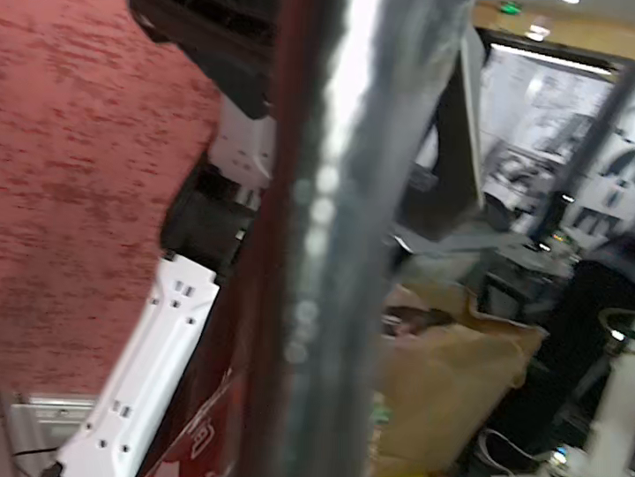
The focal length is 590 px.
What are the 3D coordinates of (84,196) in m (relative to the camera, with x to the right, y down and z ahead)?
(-0.269, -0.049, 0.662)

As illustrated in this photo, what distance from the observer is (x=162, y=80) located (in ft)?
2.201

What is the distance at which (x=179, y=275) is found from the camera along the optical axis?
459 mm

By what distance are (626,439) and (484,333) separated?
0.219 m

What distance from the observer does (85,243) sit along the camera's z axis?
2.245 ft

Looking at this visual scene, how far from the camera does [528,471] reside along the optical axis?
1.098 metres

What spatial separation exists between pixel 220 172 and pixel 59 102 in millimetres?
256

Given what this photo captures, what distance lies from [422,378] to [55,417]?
1.826 ft

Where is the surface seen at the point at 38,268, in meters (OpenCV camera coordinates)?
(-0.330, 0.029, 0.658)

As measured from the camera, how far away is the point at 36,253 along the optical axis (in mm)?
650

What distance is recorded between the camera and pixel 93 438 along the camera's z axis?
0.408 metres

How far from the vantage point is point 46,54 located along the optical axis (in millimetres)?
584

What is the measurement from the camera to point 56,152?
2.049 feet

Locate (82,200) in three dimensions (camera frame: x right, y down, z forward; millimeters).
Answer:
(-271, -46, 663)

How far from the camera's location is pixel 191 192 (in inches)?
19.40
